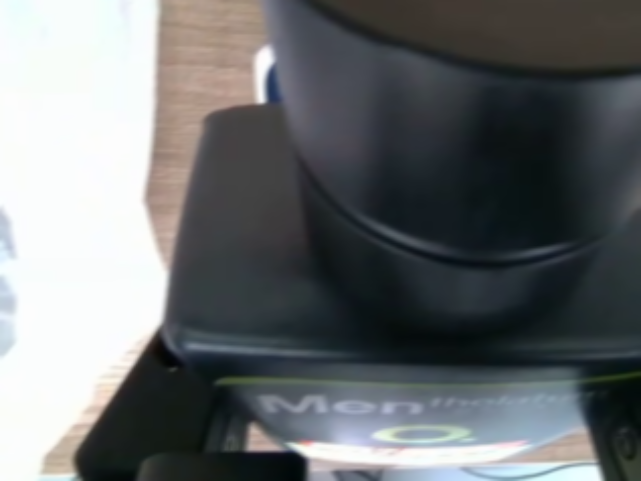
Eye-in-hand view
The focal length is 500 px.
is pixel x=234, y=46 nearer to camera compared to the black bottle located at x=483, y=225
nope

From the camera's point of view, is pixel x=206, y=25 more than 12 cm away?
yep

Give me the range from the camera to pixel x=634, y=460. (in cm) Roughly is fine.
8 cm

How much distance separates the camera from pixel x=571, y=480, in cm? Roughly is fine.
27 cm

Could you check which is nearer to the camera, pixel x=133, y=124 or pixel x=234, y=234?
pixel x=234, y=234

